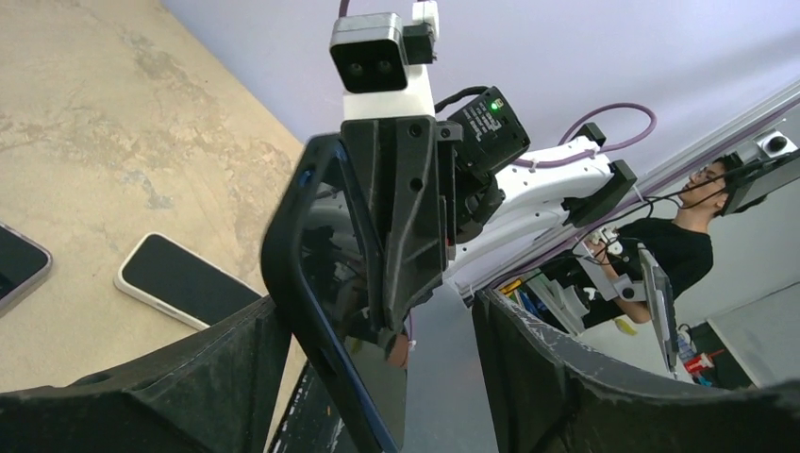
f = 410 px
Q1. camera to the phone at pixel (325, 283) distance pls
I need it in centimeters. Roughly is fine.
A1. 13 cm.

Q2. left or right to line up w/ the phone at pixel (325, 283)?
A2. Left.

